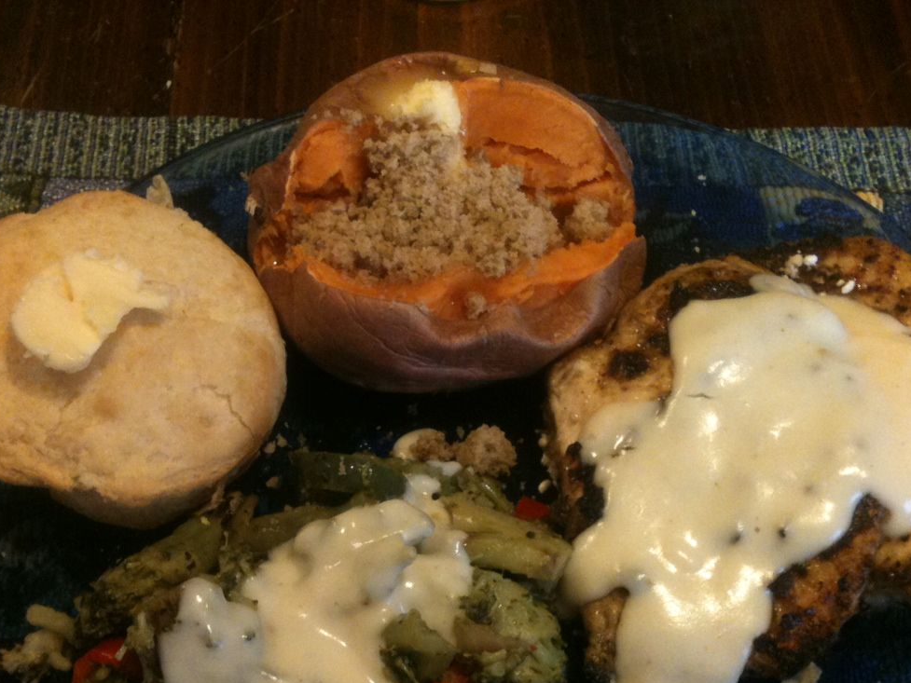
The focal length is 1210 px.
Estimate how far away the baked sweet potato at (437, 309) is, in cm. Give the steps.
Edge pixels: (249, 242), (645, 242)
Real size ≈ 9.8 cm
Apparent size = 645 - 249 = 396 px
Distance = focal length × real size / apparent size = 1210 × 9.8 / 396 = 29.9 cm
